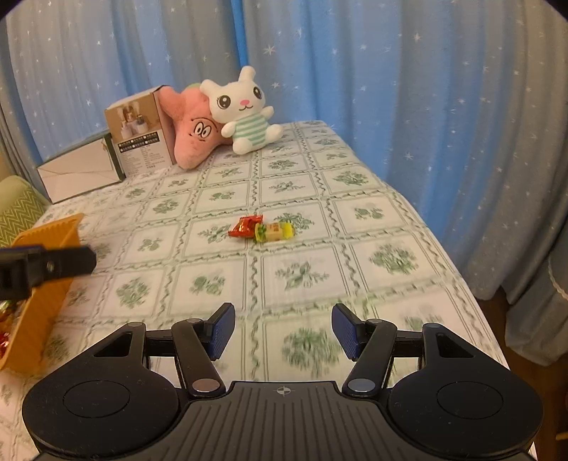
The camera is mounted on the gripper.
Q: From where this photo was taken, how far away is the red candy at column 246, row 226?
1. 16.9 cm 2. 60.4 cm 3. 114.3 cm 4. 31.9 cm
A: 4
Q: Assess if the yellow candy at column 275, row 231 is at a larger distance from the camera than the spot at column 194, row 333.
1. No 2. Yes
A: 2
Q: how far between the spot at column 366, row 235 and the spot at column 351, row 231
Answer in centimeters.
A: 1.9 cm
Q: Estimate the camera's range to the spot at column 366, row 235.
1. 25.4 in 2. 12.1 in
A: 2
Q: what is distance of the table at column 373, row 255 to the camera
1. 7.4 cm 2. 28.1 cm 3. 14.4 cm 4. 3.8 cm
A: 2
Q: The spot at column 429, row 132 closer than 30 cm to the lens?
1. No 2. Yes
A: 1
